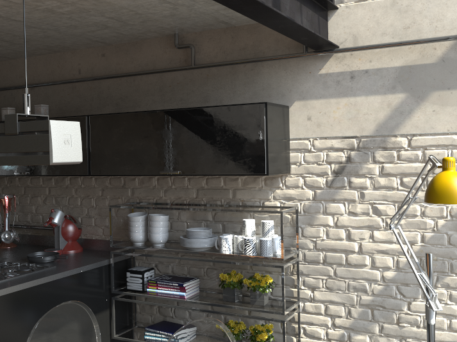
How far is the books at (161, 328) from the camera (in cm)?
385.5
